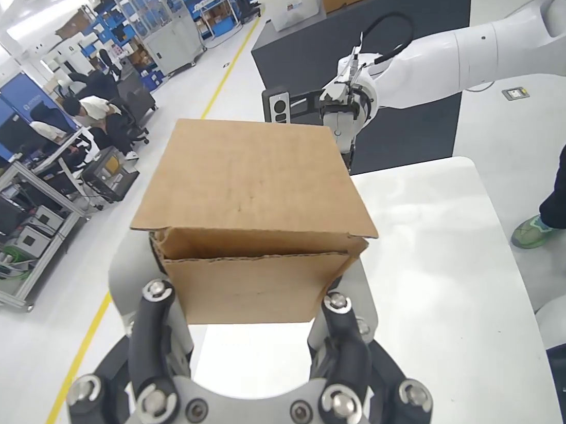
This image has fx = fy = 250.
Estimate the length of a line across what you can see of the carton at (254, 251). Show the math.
True size ≈ 10.6 cm
Endpoints: (254, 122), (254, 323)
Apparent size = 323 - 122 = 201 px
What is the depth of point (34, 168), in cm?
249.4
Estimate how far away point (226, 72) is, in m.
4.015
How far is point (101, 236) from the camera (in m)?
2.556
